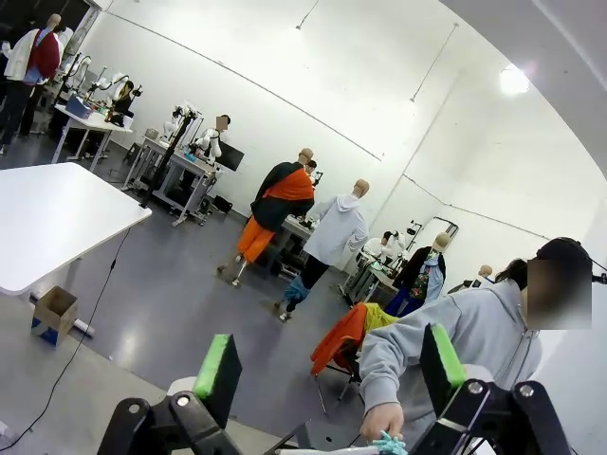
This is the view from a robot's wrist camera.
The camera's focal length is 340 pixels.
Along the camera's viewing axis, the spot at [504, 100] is 542 centimetres out.
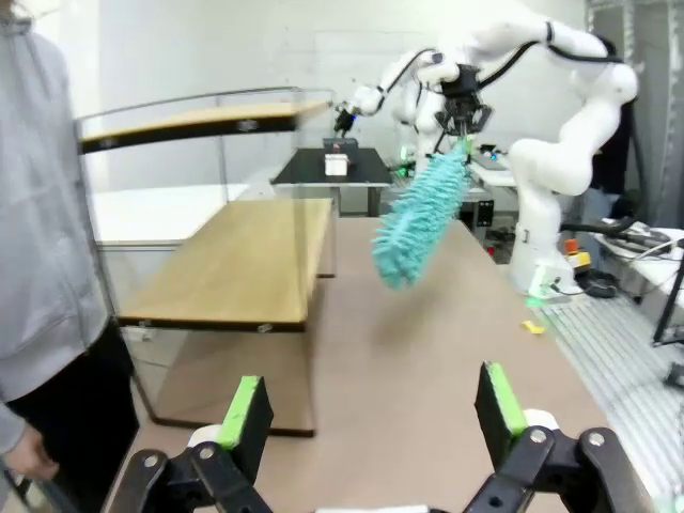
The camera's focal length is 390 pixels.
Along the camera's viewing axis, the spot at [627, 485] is 6 centimetres out.
